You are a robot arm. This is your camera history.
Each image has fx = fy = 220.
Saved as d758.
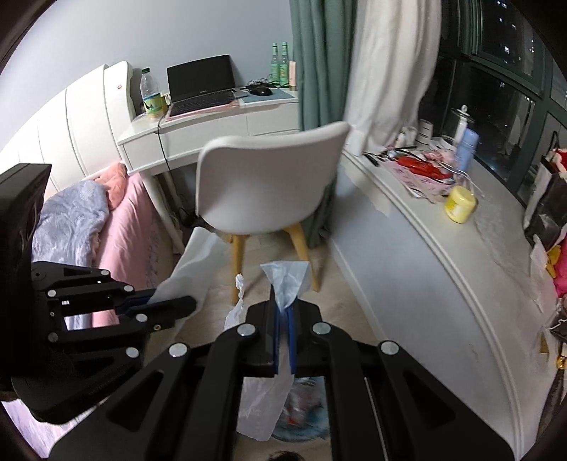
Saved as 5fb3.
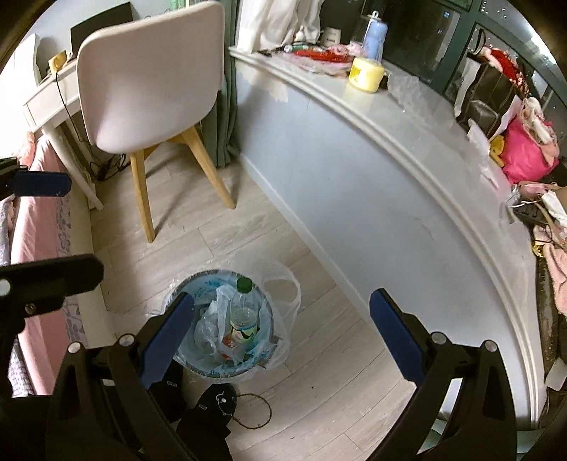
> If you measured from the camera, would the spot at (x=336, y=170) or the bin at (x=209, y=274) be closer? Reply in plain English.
The nearer one is the bin at (x=209, y=274).
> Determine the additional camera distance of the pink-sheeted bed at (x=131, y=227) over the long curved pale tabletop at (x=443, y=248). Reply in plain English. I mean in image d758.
Something like 11.1 inches.
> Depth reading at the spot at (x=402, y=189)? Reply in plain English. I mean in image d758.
Looks like 21.2 inches.
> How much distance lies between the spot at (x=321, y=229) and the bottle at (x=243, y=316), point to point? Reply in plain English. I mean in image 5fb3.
Somewhere around 16.1 inches.
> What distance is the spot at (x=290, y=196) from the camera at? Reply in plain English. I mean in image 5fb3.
About 31.9 inches from the camera.
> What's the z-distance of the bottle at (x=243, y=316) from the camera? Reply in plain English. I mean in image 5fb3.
I'd say 18.1 inches.
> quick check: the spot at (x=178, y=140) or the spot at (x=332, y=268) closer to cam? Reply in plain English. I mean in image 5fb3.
The spot at (x=178, y=140), I think.
